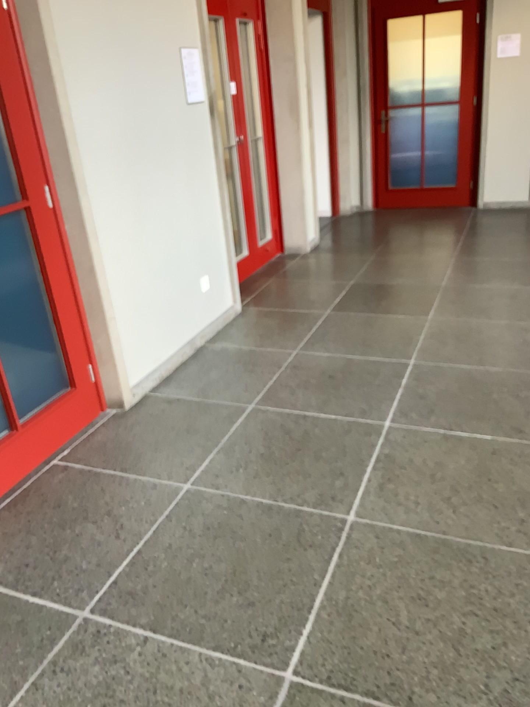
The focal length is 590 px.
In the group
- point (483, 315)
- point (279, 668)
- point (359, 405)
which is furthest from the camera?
point (483, 315)

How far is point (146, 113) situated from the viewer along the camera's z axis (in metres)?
3.14

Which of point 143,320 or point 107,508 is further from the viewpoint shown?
point 143,320

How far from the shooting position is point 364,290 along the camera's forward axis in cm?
450

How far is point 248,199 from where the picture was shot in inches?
195

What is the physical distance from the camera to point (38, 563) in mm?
2109

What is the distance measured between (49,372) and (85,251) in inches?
23.3

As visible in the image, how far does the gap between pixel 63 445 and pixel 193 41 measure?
2.47 metres

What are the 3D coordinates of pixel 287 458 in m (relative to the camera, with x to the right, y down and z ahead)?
(0.09, 0.47, 2.59)

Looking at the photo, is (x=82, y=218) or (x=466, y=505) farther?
(x=82, y=218)

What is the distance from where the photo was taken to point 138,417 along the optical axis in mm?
3047

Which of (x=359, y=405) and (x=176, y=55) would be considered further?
(x=176, y=55)

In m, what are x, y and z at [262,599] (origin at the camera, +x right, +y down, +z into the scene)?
(-0.01, 0.79, 1.88)

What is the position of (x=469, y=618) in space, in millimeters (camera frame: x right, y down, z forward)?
(600, 789, 1751)

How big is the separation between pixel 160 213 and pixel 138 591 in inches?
83.1

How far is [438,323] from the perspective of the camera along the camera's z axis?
3.80 m

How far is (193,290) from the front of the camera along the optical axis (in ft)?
12.3

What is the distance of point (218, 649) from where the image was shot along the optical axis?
67.8 inches

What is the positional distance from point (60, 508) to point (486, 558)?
5.29 ft

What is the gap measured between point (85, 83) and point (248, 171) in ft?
7.73

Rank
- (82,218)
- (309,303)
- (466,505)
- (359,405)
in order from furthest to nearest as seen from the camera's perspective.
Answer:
(309,303) > (359,405) > (82,218) > (466,505)

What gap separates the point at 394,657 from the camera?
165 cm

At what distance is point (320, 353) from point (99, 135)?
66.4 inches
